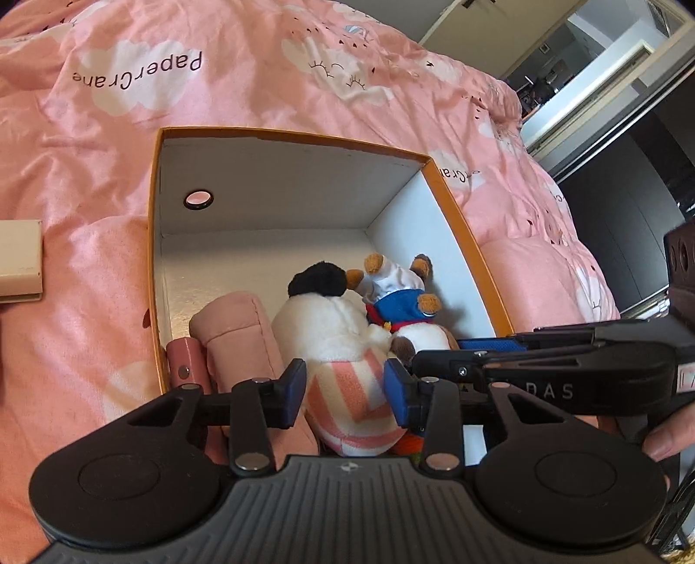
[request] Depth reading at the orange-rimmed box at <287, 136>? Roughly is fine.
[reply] approximately 19 cm
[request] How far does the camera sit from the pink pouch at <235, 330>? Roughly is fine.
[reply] approximately 15 cm
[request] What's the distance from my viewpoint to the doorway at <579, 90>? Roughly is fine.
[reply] approximately 147 cm
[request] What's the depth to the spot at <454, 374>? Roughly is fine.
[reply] approximately 17 cm
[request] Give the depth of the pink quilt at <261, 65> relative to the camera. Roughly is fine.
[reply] approximately 31 cm
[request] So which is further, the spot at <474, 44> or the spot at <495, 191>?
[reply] the spot at <474, 44>
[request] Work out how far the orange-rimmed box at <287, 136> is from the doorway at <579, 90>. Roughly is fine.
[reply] approximately 242 cm
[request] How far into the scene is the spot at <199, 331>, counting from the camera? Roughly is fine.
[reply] approximately 16 cm
